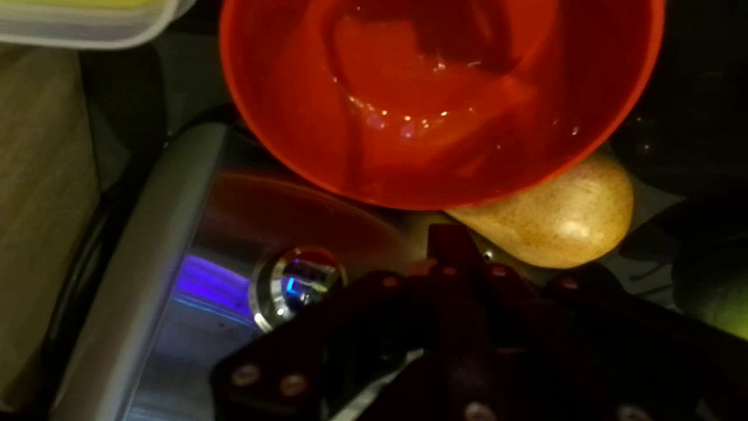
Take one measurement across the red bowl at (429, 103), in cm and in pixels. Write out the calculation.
Physical span ≈ 13.4 cm
Edge pixels: (237, 104), (633, 104)
Span in the image = 633 − 237 = 396 px
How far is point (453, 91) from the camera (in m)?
0.19
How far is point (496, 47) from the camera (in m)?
0.17
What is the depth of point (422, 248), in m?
0.21
